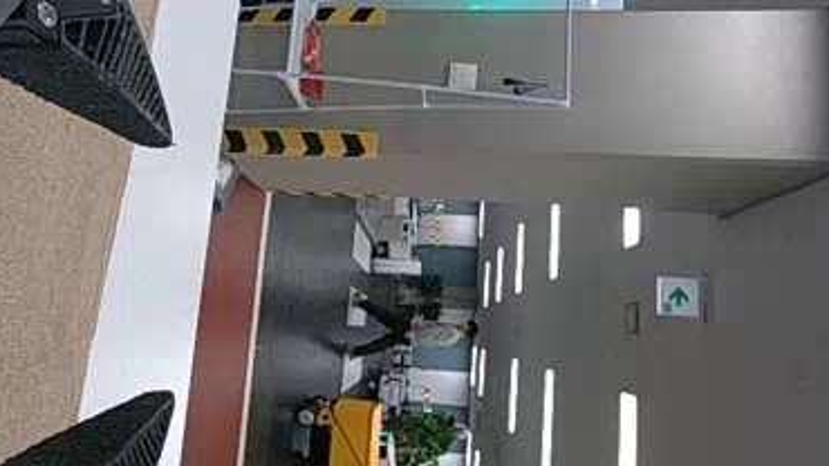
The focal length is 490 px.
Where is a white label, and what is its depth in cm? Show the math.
Position in the image: (680, 290)
Opposite edges: (657, 296), (700, 296)
Span in the image = 700 - 657 = 43 px
Actual span ≈ 23.4 cm
Depth = focal length · actual span / span in the image = 490 · 23.4 / 43 = 266.7 cm
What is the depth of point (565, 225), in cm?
607.9
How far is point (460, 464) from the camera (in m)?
12.54
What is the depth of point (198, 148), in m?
0.55
